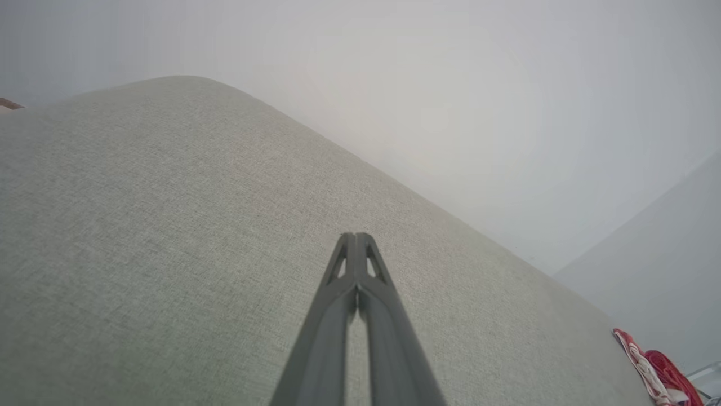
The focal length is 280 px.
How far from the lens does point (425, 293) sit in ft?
0.880

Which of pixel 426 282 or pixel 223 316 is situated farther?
pixel 426 282

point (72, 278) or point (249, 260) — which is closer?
point (72, 278)

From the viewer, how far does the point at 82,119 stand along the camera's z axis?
0.235 meters

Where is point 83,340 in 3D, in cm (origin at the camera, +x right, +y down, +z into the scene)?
(-15.0, 7.9, 14.1)

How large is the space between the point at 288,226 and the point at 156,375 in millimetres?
135

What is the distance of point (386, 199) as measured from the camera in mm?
354

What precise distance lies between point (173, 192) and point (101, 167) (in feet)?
0.182

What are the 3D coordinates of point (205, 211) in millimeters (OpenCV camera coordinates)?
(-126, 13, 225)

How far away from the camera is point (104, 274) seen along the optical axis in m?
0.162

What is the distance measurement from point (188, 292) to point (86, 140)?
6.47 inches

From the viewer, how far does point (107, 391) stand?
0.134 meters

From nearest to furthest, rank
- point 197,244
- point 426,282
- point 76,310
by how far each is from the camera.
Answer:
point 76,310 → point 197,244 → point 426,282

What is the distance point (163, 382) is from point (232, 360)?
3.6cm

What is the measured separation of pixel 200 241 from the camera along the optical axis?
20.5 centimetres

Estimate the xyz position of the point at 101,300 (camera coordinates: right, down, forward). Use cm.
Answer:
(-15.0, 6.1, 15.4)

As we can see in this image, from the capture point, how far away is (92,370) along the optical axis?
0.447 feet

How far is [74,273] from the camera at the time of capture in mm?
154

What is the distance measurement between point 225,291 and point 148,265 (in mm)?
52

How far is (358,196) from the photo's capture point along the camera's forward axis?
330mm

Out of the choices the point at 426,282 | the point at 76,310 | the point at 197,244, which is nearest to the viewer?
the point at 76,310

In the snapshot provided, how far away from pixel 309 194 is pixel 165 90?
0.225m

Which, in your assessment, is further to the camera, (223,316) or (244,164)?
(244,164)
